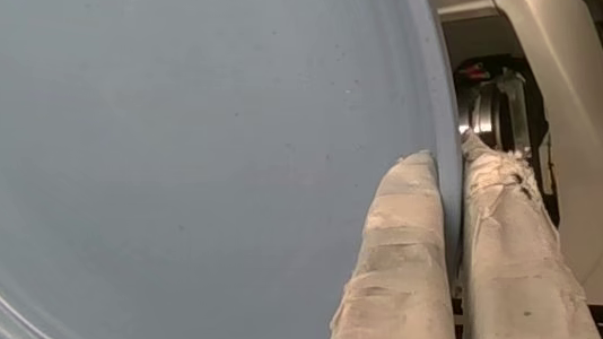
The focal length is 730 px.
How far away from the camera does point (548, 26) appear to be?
0.828m

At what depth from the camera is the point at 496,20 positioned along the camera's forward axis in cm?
85.7

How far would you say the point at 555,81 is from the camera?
33.22 inches

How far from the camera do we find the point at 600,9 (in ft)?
2.729

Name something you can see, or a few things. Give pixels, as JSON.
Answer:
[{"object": "light-blue dish", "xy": [61, 116]}]
